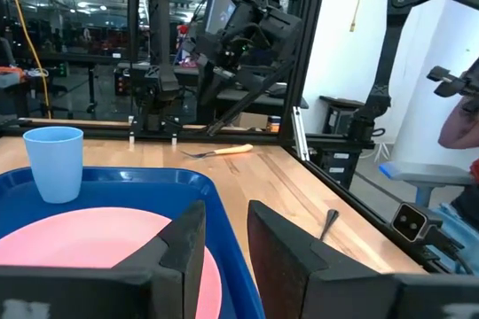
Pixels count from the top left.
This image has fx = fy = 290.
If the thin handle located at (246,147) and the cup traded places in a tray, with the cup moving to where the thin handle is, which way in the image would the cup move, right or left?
Right
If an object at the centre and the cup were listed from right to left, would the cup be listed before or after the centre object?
After
